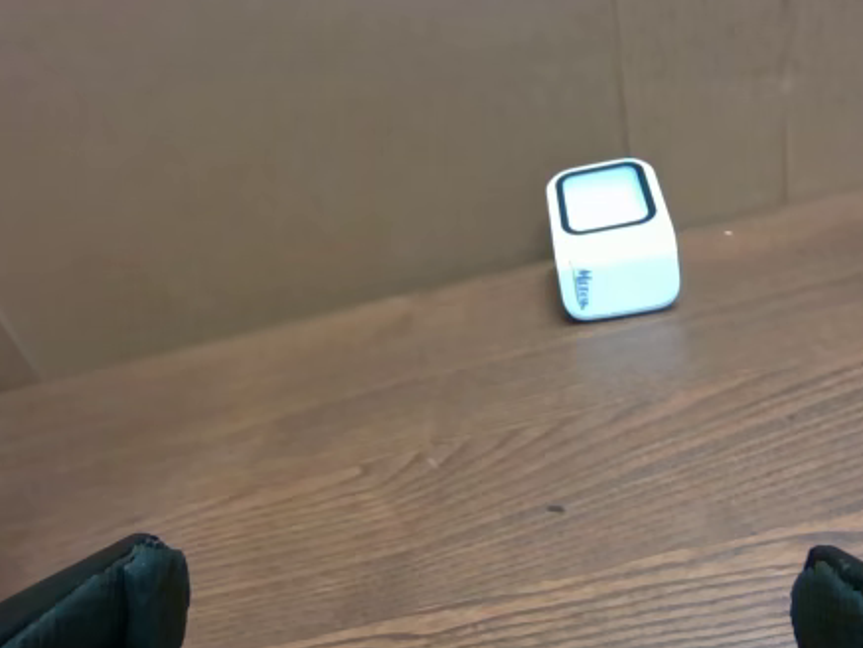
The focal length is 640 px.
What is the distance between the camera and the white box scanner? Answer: 18.7 inches.
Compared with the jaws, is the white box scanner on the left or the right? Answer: Right.
